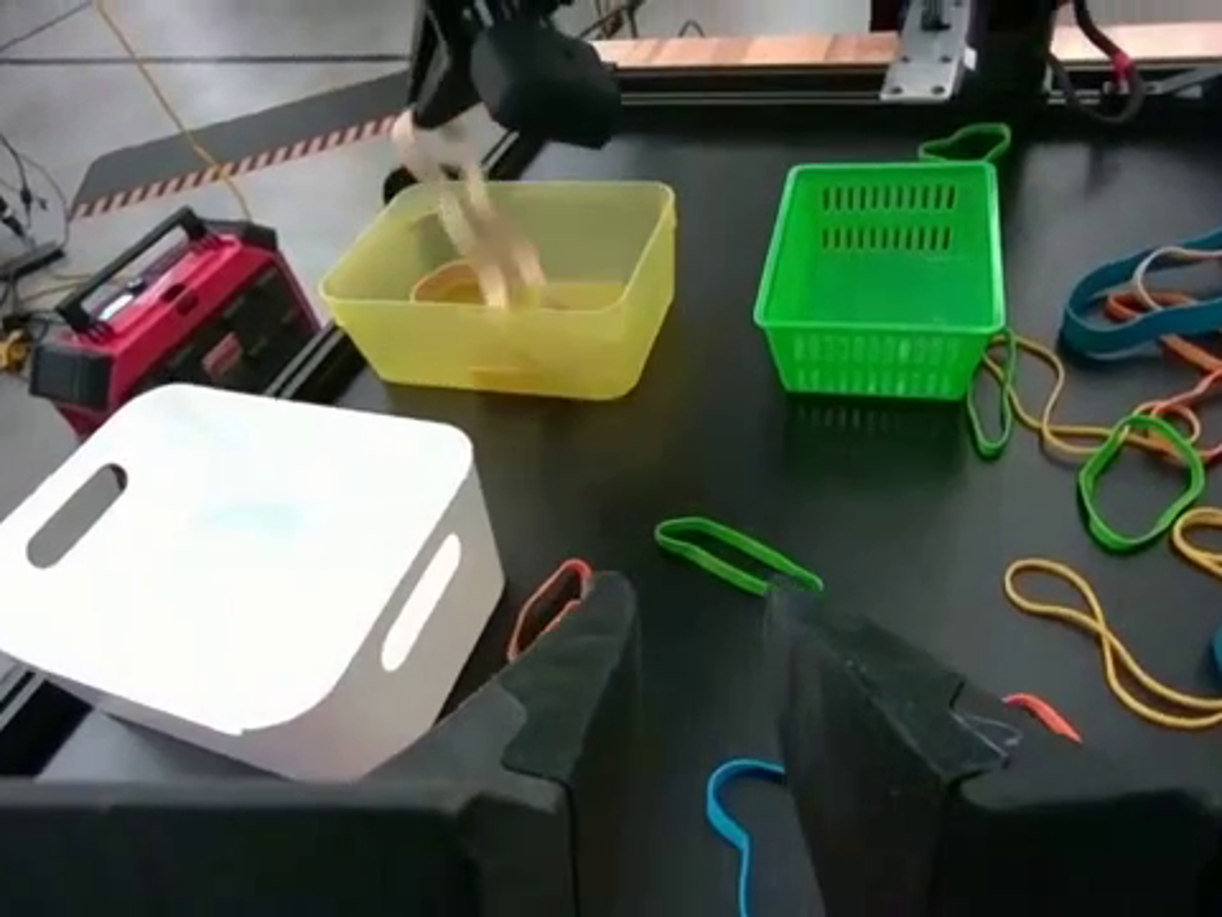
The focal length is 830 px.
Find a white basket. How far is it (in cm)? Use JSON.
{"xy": [243, 599], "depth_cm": 39.3}
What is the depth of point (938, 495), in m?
0.379
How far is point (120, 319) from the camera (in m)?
1.502
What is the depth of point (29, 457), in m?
1.897
